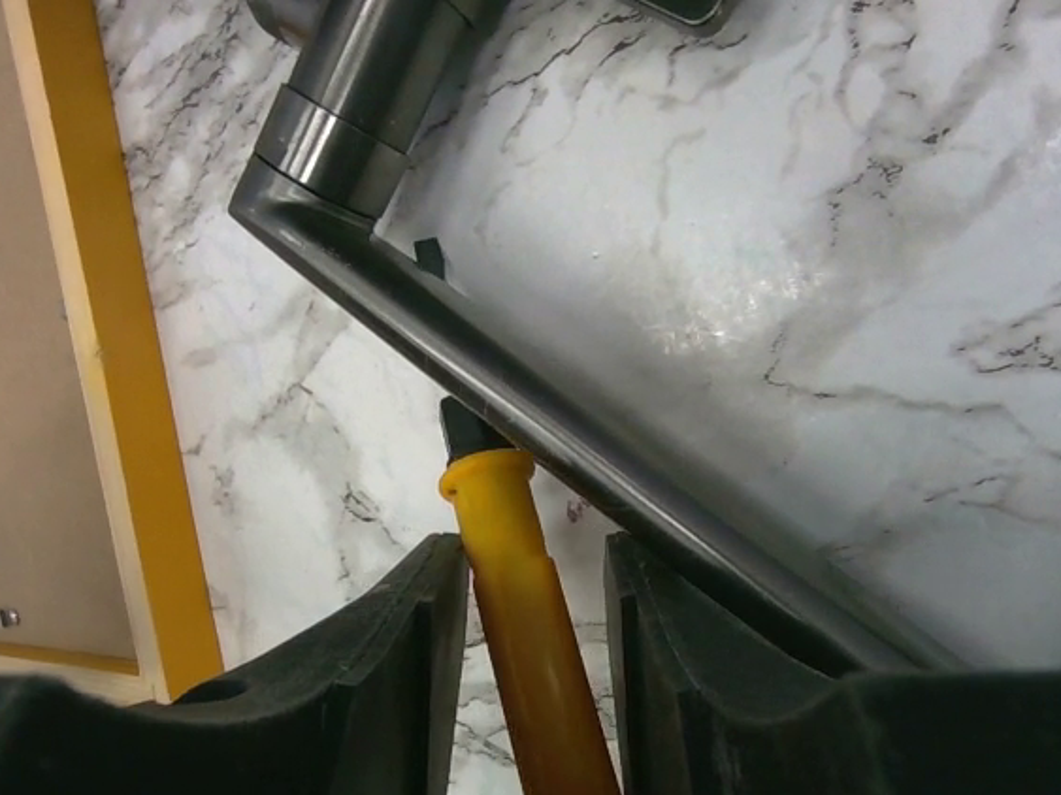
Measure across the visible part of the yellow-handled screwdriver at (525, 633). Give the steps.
Real size ≈ 1.5 cm
Edge pixels: (486, 643), (570, 622)
Size in the image = sqrt((570 - 486)^2 + (643 - 622)^2) = 87 px
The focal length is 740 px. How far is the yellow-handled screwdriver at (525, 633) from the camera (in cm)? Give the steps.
Distance from the camera = focal length * real size / size in the image = 740 * 1.5 / 87 = 12.8 cm
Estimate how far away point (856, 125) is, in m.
0.12
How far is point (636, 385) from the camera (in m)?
0.15
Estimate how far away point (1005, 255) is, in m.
0.11
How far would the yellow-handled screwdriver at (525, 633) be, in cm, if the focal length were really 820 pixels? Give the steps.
Distance from the camera = focal length * real size / size in the image = 820 * 1.5 / 87 = 14.1 cm
